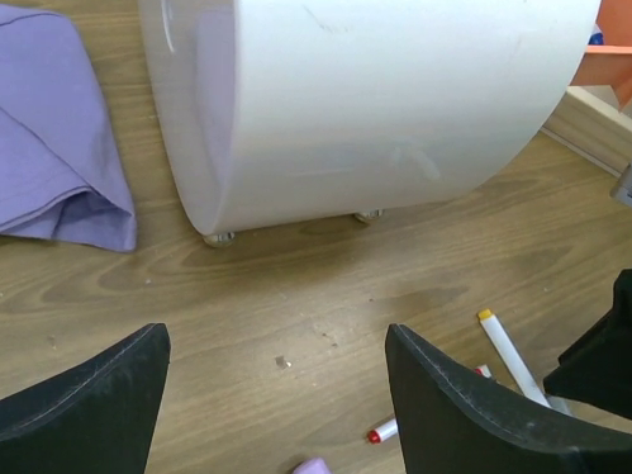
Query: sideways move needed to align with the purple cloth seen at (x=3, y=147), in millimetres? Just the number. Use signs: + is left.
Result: 178
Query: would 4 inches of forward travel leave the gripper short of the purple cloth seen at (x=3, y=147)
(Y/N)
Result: Y
